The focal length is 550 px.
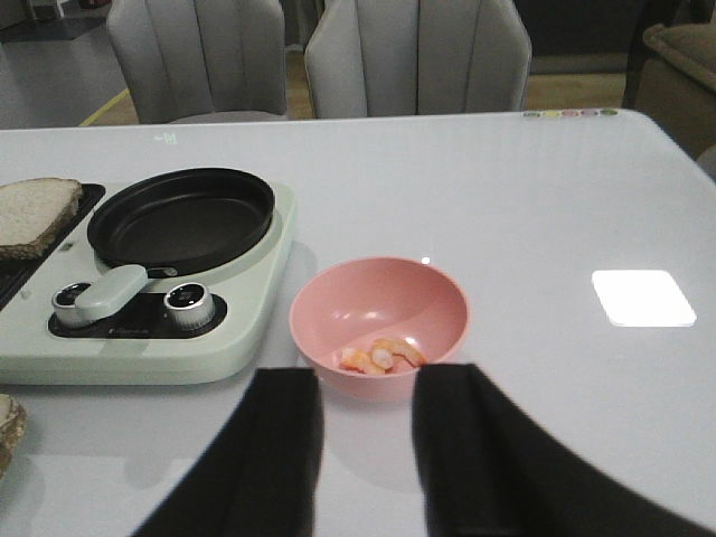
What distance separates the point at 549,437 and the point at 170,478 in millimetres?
343

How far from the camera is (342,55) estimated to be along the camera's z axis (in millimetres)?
1213

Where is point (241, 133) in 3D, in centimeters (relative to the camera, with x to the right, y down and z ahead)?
(-17.4, -18.5, 84.0)

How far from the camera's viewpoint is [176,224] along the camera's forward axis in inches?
20.53

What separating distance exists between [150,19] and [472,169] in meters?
1.27

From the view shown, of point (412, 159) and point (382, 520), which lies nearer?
point (382, 520)

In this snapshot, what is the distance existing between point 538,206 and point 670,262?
14.6cm

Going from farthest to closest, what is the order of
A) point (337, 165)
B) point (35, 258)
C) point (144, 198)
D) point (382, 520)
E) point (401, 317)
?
point (337, 165), point (144, 198), point (35, 258), point (401, 317), point (382, 520)

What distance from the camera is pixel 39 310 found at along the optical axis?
16.79 inches

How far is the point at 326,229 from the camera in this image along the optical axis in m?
0.60

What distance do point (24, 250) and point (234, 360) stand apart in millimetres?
230

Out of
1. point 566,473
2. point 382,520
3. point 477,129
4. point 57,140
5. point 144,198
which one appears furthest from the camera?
point 57,140

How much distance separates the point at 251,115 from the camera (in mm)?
1713

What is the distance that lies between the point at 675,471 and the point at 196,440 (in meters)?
0.32

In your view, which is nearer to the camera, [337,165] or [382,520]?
[382,520]

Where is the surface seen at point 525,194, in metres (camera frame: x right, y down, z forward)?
(0.197, -0.071, 0.640)

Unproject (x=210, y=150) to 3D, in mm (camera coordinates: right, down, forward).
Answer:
(-207, -151, 792)

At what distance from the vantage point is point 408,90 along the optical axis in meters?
1.28

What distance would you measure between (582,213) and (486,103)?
0.66m

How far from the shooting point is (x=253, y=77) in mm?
1676

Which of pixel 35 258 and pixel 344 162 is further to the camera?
pixel 344 162

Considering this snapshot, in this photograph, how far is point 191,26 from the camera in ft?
5.37

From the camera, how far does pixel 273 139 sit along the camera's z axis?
0.81m
